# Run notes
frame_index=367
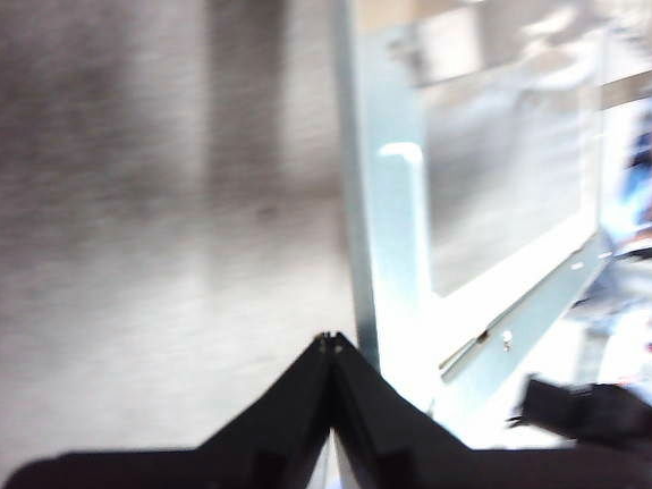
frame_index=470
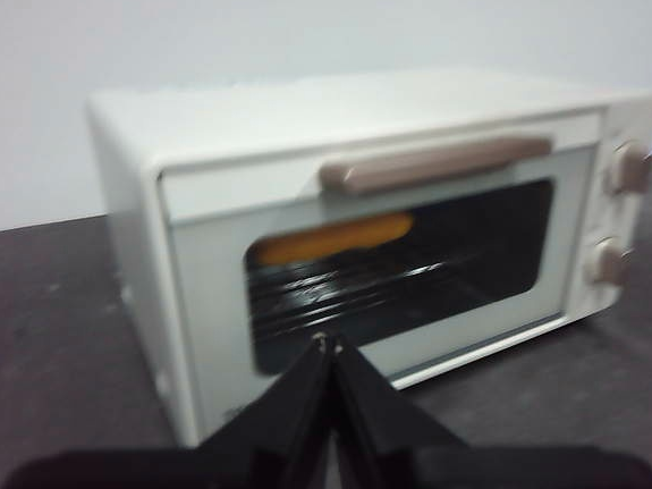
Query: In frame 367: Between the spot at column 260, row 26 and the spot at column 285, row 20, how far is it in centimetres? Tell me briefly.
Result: I get 1.2 cm.
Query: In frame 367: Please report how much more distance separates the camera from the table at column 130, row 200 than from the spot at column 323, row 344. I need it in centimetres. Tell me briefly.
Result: Around 2.0 cm, I think.
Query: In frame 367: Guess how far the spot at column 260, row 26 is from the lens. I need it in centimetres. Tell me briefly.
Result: 16.3 cm.
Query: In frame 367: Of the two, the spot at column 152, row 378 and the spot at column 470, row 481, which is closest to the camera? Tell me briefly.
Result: The spot at column 470, row 481 is in front.
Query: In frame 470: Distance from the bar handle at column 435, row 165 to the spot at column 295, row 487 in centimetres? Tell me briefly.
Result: The distance is about 19.6 cm.
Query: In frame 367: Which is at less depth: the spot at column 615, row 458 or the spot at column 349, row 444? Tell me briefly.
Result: The spot at column 615, row 458 is nearer.
